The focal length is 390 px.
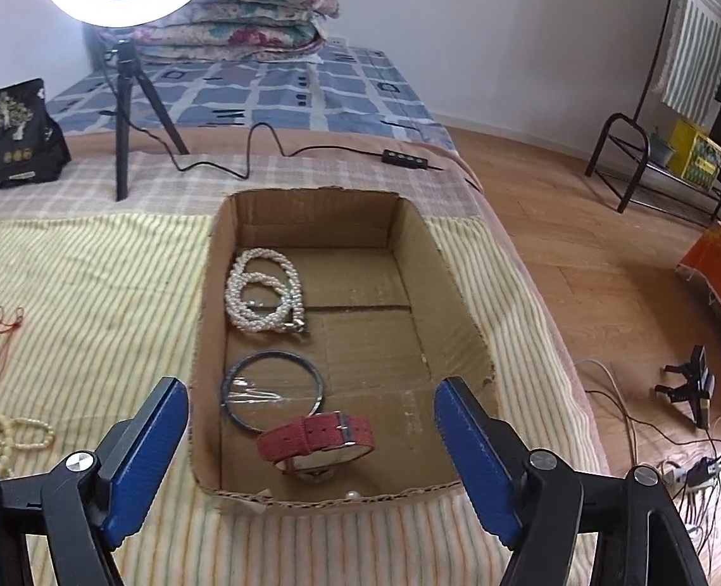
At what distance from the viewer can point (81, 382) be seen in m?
0.231

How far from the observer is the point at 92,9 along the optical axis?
27.6cm

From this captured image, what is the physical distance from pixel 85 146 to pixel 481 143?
1560 millimetres

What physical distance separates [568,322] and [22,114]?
1.156m

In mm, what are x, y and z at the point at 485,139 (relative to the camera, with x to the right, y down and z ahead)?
(596, -698, 1652)

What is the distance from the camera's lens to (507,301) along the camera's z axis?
366 mm

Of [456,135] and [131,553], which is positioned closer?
[131,553]

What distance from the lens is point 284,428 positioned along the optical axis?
191 millimetres

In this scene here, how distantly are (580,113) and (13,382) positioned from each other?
2.218 meters

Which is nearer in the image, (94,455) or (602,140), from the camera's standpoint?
(94,455)

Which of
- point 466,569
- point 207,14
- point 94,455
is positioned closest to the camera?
point 94,455

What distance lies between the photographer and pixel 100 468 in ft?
0.206

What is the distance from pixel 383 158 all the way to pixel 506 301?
298 millimetres

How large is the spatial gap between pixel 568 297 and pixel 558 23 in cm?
131.0

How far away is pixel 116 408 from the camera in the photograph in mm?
226

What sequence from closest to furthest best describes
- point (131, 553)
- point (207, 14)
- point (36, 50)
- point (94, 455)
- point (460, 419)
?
point (94, 455), point (460, 419), point (131, 553), point (36, 50), point (207, 14)

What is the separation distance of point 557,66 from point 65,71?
6.467 feet

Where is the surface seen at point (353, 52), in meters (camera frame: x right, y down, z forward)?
(-0.002, -0.907, 1.279)

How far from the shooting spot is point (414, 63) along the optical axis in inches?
57.72

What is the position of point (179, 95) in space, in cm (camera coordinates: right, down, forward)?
(-38.7, -43.4, 71.0)

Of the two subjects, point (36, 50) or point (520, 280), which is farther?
point (36, 50)

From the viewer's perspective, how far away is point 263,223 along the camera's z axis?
0.349 meters

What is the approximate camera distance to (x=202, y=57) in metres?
0.947
